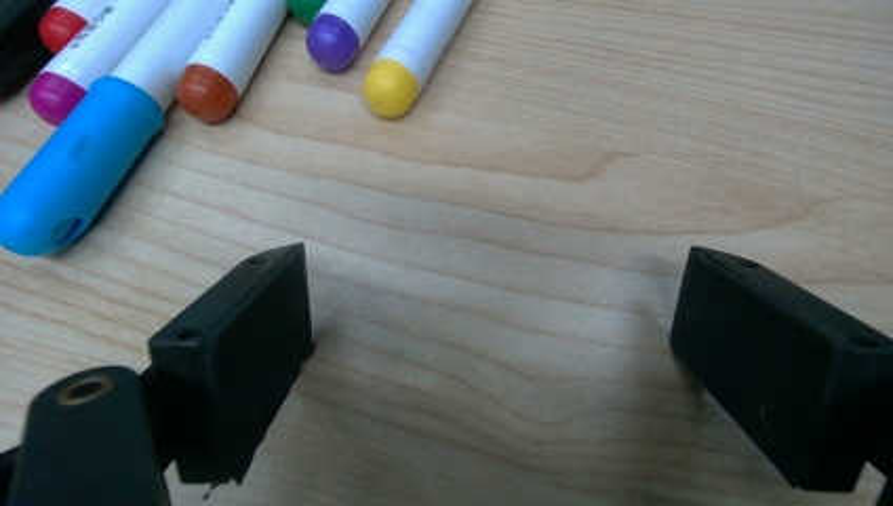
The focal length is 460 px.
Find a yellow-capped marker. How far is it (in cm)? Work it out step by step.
Pixel: (405, 64)
Edge pixels: (392, 38), (436, 64)
Span in the image = sqrt((436 - 392)^2 + (64 - 38)^2) = 51 px
Physical span: about 1.4 cm
Distance = focal length * physical span / span in the image = 460 * 1.4 / 51 = 12.6 cm
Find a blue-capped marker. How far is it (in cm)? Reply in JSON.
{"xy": [57, 195], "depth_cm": 10.5}
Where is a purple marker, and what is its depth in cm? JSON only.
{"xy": [335, 34], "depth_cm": 13.1}
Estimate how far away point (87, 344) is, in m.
0.10
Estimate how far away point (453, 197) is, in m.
0.12
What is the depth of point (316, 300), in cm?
10.8
